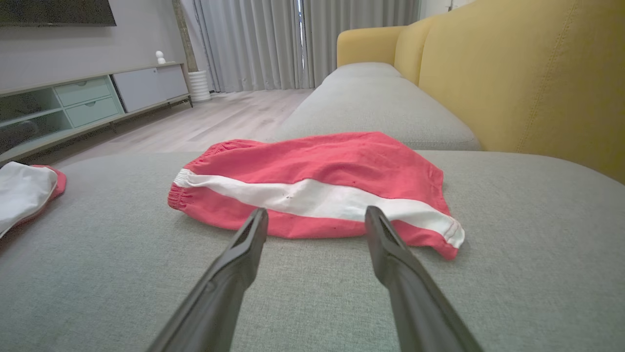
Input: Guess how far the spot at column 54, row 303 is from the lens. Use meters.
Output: Looks like 0.198 meters.
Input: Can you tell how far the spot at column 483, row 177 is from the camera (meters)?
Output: Close to 0.321 meters.
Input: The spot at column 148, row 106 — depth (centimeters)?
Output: About 225.4 centimeters from the camera.
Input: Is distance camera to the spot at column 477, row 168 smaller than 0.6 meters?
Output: yes
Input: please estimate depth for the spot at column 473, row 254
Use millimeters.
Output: Estimated at 208 millimeters.
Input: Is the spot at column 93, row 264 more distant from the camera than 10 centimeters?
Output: yes
